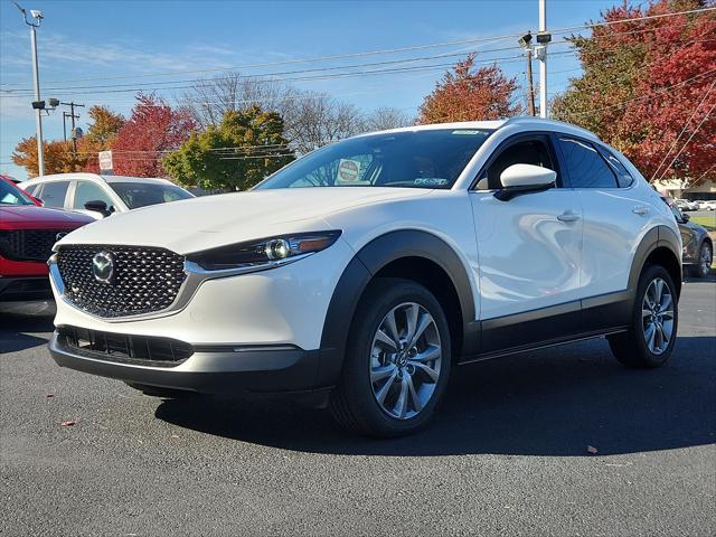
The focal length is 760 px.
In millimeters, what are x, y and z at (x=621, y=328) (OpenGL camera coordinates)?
(2008, -456, -5781)

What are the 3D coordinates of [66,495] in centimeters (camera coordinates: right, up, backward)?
(-124, -96, -323)

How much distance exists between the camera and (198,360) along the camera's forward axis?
11.6 feet

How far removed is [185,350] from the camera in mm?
3592

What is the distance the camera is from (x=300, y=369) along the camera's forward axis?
3553 millimetres

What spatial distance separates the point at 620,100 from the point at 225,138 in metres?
35.7

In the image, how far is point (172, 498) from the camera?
10.5 feet

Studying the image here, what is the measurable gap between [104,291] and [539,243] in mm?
2664

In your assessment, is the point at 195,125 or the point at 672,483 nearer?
the point at 672,483

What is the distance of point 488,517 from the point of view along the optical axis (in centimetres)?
311

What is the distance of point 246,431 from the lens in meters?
4.18

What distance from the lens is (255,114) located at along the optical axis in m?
57.9

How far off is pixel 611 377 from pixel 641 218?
1263mm

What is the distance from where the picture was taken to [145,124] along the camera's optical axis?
6209cm

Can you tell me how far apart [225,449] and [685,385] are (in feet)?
11.8

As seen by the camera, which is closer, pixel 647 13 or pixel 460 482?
pixel 460 482

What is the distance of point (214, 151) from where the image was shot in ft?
183

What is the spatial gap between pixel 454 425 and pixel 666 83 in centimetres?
2312

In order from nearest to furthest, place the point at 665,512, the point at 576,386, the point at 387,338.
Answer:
the point at 665,512 → the point at 387,338 → the point at 576,386

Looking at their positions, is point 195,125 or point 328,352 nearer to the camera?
point 328,352

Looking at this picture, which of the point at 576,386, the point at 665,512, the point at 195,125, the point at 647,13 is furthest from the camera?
the point at 195,125

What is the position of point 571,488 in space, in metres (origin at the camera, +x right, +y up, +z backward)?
(0.97, -1.00, -3.46)

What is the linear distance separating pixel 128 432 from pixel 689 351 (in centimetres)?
518
